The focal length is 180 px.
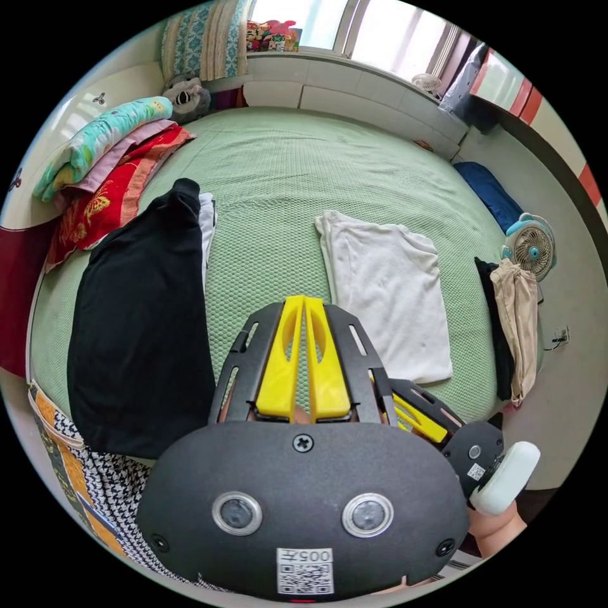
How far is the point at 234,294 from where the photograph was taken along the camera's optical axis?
0.825 feet

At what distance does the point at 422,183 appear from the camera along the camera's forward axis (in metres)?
0.505

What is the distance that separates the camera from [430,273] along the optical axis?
31.3 centimetres

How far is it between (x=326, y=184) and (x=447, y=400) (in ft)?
1.756

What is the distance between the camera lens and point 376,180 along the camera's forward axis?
0.428 metres

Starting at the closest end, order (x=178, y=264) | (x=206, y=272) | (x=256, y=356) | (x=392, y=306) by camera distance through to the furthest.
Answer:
(x=256, y=356) < (x=178, y=264) < (x=206, y=272) < (x=392, y=306)

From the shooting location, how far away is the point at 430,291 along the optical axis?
0.311 metres

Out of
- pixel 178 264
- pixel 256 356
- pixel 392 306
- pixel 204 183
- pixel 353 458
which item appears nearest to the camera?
pixel 353 458

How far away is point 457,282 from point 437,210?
0.277m

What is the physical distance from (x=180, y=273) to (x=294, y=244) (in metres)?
0.187

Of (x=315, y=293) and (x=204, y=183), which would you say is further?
(x=204, y=183)

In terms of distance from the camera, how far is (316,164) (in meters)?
0.407

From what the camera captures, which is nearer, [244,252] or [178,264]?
[178,264]

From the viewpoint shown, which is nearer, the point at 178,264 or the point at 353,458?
the point at 353,458

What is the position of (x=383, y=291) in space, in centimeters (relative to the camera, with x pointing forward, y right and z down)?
(29.6, 13.6, -2.9)

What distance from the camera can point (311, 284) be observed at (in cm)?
27.8

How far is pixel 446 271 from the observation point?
34.2 centimetres

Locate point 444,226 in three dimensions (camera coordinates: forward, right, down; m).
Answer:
(0.407, 0.415, -0.245)

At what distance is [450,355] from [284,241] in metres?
0.386

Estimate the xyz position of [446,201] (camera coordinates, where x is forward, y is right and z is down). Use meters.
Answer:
(0.493, 0.554, -0.421)

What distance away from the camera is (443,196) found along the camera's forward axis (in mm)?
504

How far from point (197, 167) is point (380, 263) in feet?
1.883

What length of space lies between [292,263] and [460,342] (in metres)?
0.377
